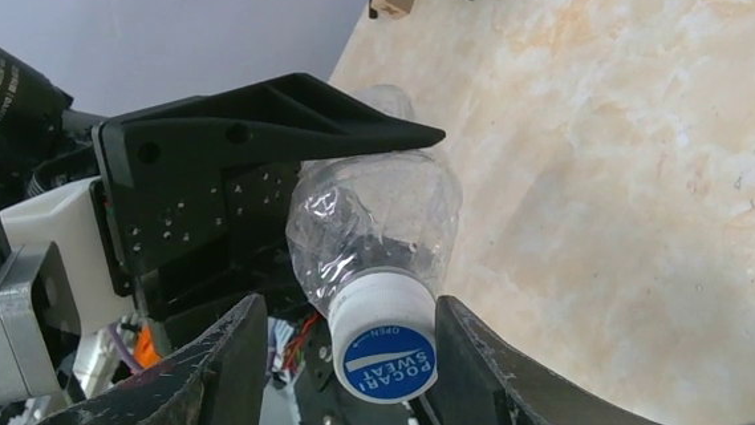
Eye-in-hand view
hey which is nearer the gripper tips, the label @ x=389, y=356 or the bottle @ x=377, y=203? The label, it's closer.
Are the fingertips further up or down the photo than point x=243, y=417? The fingertips are further up in the photo.
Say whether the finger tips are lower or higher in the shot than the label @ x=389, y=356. In the shot, the finger tips appear higher than the label @ x=389, y=356.
